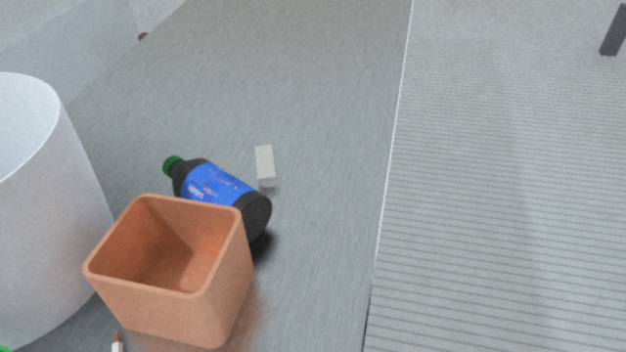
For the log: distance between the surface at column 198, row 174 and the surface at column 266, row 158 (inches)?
4.5

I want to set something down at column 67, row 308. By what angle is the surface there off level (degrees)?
85

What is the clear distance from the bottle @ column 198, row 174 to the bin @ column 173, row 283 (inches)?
0.3

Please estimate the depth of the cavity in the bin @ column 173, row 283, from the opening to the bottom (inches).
3.5

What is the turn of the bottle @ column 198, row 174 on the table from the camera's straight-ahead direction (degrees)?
48

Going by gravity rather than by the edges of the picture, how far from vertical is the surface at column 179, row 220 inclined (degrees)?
0

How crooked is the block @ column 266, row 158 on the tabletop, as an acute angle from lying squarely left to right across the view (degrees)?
81

